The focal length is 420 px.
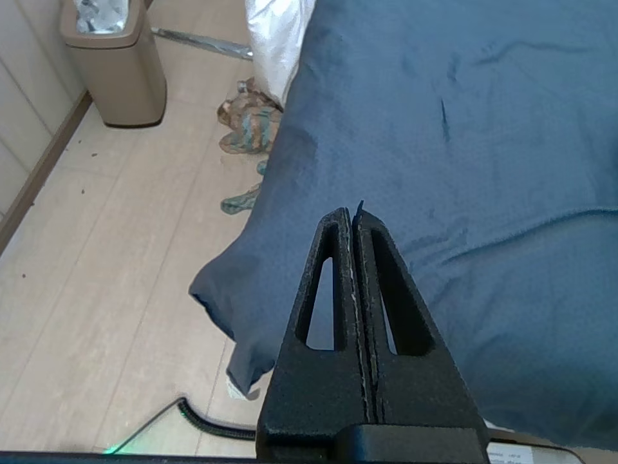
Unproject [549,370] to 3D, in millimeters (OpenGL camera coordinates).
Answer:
(241, -140, -412)

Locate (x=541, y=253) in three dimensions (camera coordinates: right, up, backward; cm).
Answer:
(23.7, -2.2, -42.4)

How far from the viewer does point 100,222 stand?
1.056 m

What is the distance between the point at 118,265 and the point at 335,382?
1.049 m

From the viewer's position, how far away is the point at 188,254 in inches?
41.00

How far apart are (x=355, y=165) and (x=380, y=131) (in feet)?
0.175

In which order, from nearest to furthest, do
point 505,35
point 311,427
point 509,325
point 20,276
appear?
point 311,427 < point 509,325 < point 505,35 < point 20,276

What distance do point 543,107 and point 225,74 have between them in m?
1.024

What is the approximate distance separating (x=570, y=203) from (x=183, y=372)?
31.83 inches

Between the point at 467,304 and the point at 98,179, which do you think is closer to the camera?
the point at 467,304

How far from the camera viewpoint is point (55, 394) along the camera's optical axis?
0.877 m

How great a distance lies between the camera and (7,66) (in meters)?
0.913

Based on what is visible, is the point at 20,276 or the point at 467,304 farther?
the point at 20,276

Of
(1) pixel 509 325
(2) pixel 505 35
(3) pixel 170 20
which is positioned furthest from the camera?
(3) pixel 170 20

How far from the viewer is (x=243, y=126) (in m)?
1.196

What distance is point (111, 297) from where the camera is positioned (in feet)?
3.203

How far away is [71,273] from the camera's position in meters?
0.992

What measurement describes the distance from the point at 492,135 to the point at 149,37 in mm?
892

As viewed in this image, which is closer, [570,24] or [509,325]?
[509,325]

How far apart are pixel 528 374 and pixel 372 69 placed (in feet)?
1.249

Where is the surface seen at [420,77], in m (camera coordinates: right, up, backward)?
(0.133, 0.187, -0.505)

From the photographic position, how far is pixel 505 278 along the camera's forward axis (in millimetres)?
412

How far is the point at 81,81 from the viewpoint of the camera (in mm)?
1147
